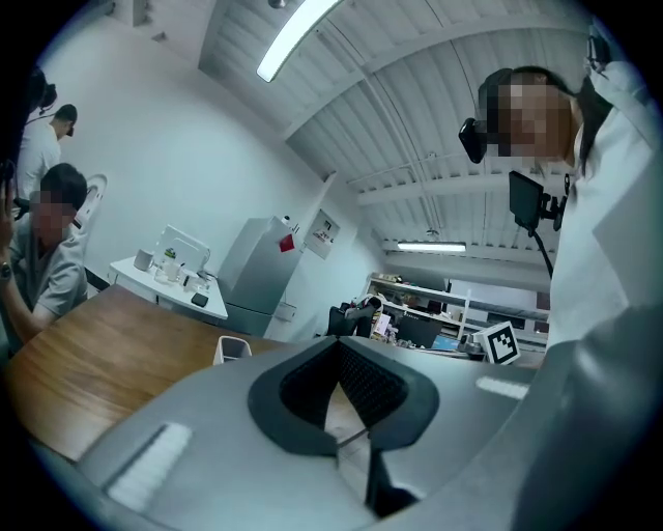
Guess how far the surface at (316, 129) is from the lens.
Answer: 174.2 cm
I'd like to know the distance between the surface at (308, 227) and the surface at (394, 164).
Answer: 147.4 cm
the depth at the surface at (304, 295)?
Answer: 214.2 cm
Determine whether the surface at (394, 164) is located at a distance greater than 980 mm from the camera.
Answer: yes
